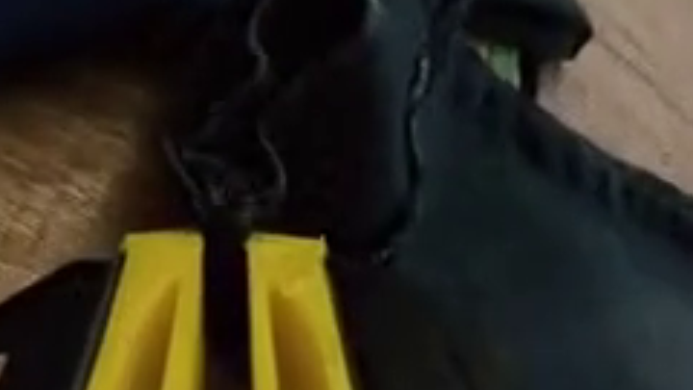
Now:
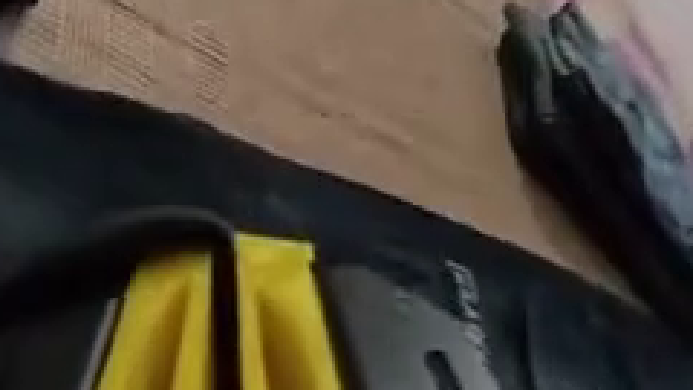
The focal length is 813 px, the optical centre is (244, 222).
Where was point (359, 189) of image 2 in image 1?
out of view
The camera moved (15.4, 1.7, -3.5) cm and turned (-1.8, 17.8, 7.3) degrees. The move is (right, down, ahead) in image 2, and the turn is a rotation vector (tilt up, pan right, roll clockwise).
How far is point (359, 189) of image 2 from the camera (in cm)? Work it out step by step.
Match in image 1: out of view, so can't triangulate
Depth by eye ≈ 60.3 cm
